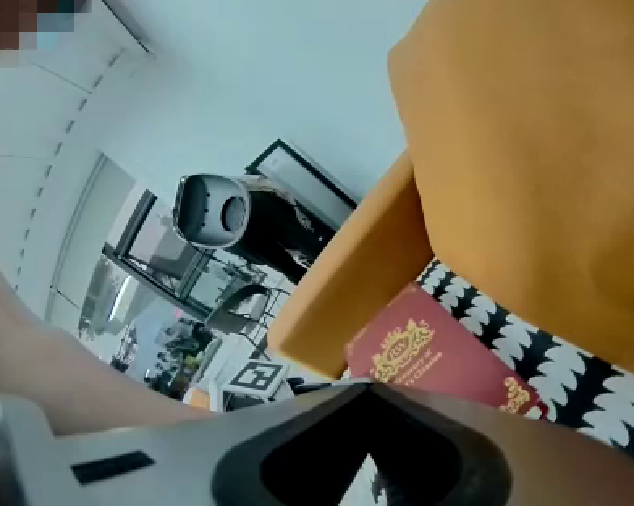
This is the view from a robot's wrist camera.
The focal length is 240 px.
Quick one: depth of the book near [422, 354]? ~25.9 centimetres
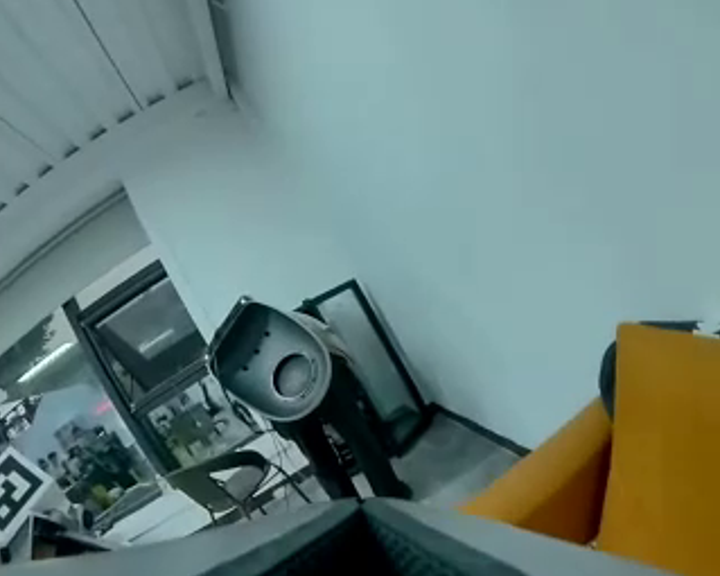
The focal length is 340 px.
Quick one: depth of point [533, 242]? ~68.4 centimetres
